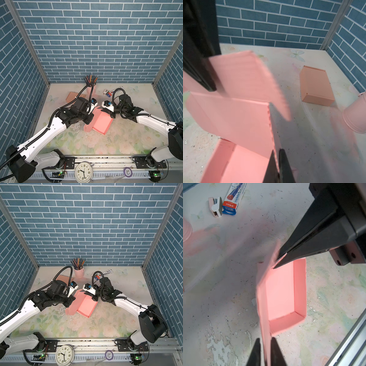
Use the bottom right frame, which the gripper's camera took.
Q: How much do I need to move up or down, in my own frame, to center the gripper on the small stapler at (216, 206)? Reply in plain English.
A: In gripper coordinates, the vertical delta from the gripper's pointing axis to the small stapler at (216, 206) is 147 mm up.
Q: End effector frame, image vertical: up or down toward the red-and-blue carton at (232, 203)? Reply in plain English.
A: In the camera picture, the jaws need to travel toward the red-and-blue carton at (232, 203) by going up.
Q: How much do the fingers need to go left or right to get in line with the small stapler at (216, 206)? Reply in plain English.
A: The side offset from the fingertips to the small stapler at (216, 206) works out to 159 mm left.
